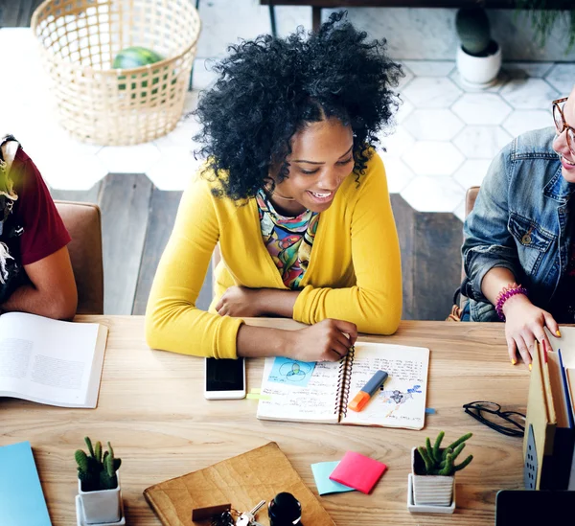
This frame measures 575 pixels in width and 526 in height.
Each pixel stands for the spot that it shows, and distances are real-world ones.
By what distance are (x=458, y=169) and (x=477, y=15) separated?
0.78 metres

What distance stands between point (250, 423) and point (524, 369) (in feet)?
1.75

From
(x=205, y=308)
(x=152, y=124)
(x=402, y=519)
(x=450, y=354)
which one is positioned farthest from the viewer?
(x=152, y=124)

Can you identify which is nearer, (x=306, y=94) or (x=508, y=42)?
(x=306, y=94)

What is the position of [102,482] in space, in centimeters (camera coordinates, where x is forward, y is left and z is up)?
(125, 29, -34)

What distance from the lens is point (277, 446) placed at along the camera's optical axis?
140 cm

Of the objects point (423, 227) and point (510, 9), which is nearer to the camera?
point (423, 227)

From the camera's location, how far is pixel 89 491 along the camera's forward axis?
1232 mm

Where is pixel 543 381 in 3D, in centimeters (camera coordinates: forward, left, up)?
(125, -39, -18)

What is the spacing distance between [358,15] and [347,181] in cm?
244

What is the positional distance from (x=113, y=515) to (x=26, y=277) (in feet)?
2.06

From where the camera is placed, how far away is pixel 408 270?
111 inches

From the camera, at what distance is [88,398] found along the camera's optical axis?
1483 millimetres

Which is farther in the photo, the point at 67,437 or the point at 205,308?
the point at 205,308

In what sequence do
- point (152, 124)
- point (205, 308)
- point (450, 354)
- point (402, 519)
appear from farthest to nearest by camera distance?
1. point (152, 124)
2. point (205, 308)
3. point (450, 354)
4. point (402, 519)

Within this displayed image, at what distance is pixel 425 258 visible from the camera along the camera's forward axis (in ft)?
9.32

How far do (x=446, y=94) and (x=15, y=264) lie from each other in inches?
96.1

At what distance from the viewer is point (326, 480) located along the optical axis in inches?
53.2

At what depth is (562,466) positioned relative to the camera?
1.22m

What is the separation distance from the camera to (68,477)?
137 cm

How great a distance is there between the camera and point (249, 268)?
1795 mm

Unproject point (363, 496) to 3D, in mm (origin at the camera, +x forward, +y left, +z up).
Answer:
(1335, -125, -385)

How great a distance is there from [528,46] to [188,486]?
3103 mm
